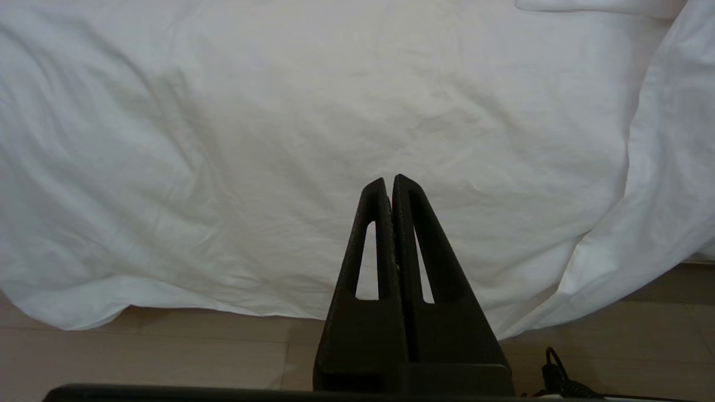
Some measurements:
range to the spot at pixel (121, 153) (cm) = 42.4
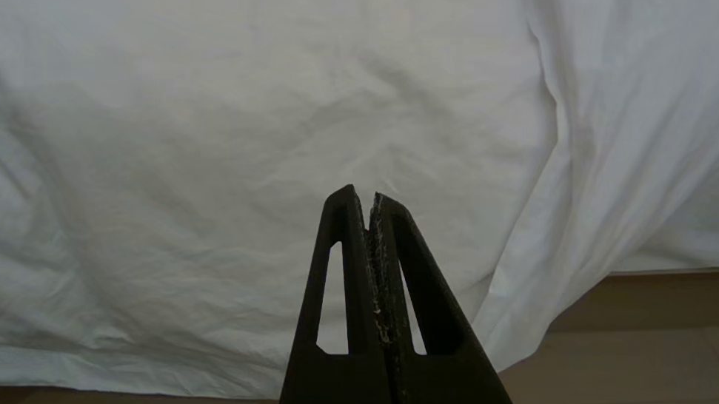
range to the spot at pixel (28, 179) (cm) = 40.6
